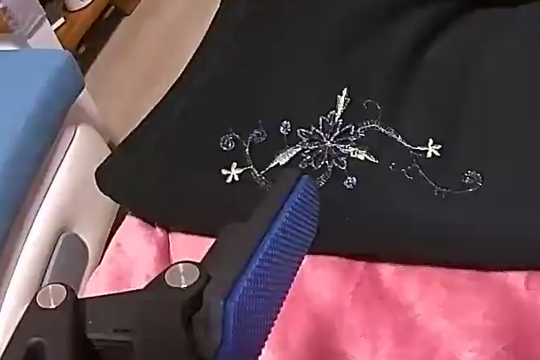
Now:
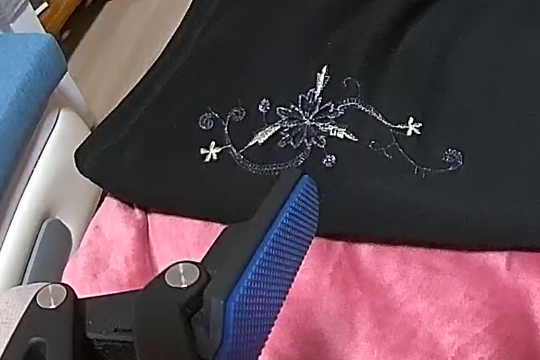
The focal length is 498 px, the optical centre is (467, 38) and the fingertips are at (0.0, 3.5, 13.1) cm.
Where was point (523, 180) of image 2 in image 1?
out of view
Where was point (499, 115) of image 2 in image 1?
[518, 137]
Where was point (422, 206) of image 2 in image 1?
[441, 226]
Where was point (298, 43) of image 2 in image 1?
[317, 65]
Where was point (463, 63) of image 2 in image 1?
[481, 85]
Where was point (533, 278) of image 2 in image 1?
out of view
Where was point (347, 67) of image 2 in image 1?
[366, 90]
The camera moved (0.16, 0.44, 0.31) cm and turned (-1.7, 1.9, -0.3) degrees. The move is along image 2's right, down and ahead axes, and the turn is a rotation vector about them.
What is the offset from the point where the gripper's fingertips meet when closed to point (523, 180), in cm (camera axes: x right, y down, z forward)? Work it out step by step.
Same point in image 1: out of view, so can't triangulate
Estimated depth ≈ 25.6 cm
Right of the camera ≈ 3.0 cm
Down from the camera ≈ 7.6 cm
From the fingertips = (right, down, depth) - fingertips = (3.0, 7.6, 25.6) - (0.0, 3.5, 13.1) = (3.0, 4.1, 12.5) cm
Between the fingers? no
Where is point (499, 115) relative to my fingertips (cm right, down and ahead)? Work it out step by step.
Same point in image 1: (518, 137)
Lens distortion: small
With the camera's turn undone = (518, 137) rotated by (1.7, -1.9, 0.3) degrees = (501, 122)
Disparity in y = 122 - 115 = 7 px, too small to triangulate
Estimated depth ≈ 28.6 cm
Right of the camera = (x - centre x) · depth / focal length = (499 - 467) · 28.6 / 498 = 1.8 cm
Down from the camera = (y - centre y) · depth / focal length = (115 - 38) · 28.6 / 498 = 4.4 cm
From the fingertips = (right, down, depth) - fingertips = (1.8, 4.4, 28.6) - (0.0, 3.5, 13.1) = (1.8, 0.9, 15.5) cm
Between the fingers? no
